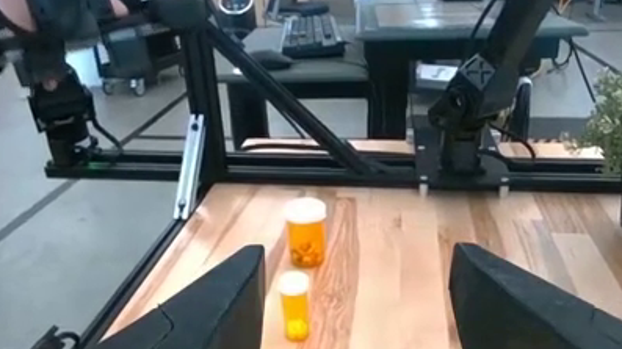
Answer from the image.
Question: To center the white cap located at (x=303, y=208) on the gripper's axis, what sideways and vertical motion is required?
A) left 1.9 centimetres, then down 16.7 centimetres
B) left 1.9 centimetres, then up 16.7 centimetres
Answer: A)

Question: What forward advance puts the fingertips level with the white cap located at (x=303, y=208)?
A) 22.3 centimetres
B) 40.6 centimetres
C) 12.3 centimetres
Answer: B)

